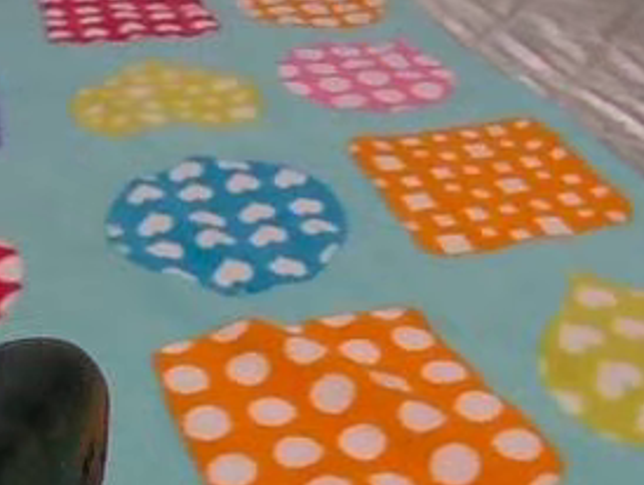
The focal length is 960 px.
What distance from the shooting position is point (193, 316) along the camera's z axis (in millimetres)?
451

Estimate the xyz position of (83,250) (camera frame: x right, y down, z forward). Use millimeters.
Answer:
(-122, 5, 497)

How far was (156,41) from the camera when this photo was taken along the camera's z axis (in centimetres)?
75.6

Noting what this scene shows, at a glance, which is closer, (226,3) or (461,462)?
(461,462)

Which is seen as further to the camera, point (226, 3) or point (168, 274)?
point (226, 3)

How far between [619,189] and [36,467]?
1.771 feet

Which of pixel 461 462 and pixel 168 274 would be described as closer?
pixel 461 462

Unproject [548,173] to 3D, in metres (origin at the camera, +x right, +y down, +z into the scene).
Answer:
(0.139, -0.042, 0.593)

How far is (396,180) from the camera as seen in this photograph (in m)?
0.577

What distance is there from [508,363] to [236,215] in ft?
0.598

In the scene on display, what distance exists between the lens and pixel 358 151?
0.609 meters

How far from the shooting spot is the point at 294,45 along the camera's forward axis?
0.760m

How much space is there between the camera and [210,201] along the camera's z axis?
54.9cm

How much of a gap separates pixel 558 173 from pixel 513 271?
0.122 meters

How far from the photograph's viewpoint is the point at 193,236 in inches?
20.28

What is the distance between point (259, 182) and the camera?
22.36 inches

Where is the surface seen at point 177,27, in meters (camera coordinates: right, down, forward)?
(-0.114, -0.168, 0.784)

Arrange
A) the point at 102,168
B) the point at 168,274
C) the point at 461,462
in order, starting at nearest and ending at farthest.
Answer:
the point at 461,462 < the point at 168,274 < the point at 102,168

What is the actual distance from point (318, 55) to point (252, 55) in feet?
0.163

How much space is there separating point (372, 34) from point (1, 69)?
28.7cm

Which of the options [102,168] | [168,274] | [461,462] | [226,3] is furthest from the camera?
[226,3]

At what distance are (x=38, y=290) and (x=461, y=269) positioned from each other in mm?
211

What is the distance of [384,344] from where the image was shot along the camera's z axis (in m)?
0.438
